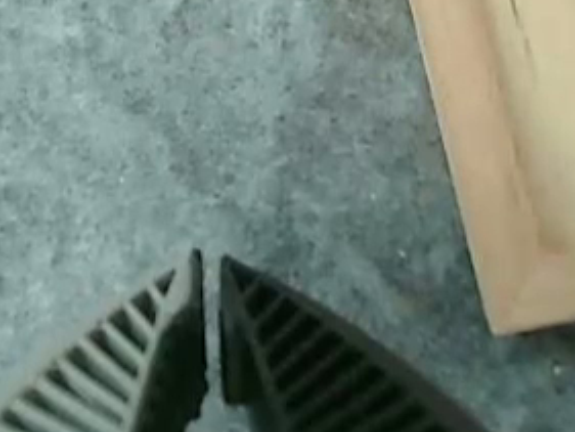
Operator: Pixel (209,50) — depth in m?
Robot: 0.146 m.
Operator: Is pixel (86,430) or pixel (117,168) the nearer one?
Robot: Pixel (86,430).
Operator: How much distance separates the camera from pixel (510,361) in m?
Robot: 0.134 m.
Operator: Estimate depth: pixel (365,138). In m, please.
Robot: 0.141 m.
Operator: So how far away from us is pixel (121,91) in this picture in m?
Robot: 0.147 m.
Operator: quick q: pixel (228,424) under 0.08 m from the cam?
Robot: Nope.
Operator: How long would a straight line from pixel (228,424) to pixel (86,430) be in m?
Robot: 0.045 m.
